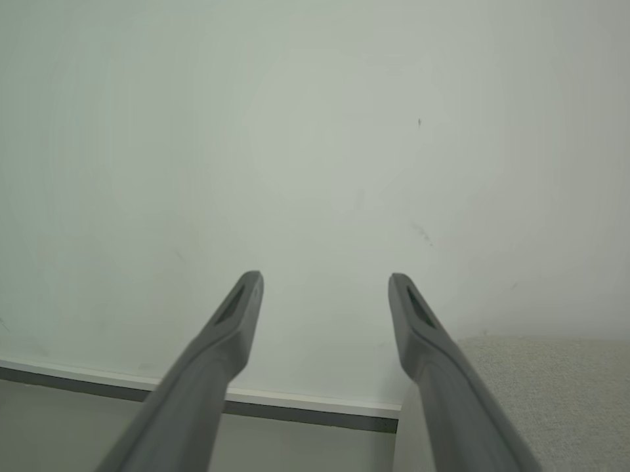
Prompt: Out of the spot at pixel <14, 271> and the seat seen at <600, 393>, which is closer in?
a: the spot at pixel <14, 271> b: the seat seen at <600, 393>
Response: b: the seat seen at <600, 393>

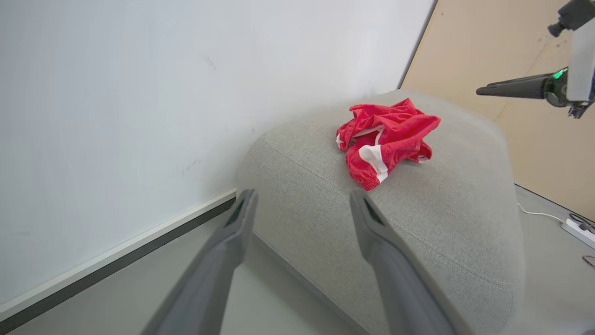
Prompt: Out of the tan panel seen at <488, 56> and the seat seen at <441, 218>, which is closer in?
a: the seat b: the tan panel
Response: a: the seat

